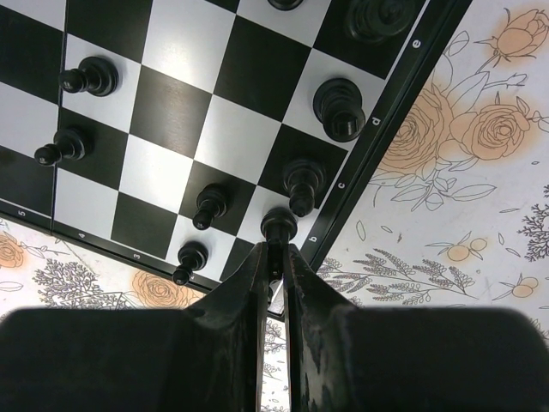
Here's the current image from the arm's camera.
breadth of the black pawn near (96, 75) (cm): 2.1
the black-and-white checkered chessboard near (210, 106) range from camera (cm): 14.4
the black-and-white checkered chessboard near (210, 106) to the black pawn near (96, 75) straight line (cm): 4.6
